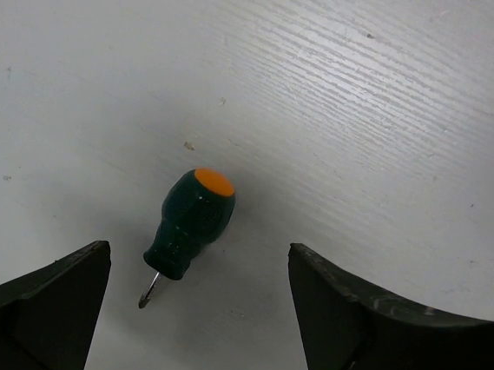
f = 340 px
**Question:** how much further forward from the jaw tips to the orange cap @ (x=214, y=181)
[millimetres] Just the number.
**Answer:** 34

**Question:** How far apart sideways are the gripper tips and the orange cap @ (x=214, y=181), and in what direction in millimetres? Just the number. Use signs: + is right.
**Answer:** 8

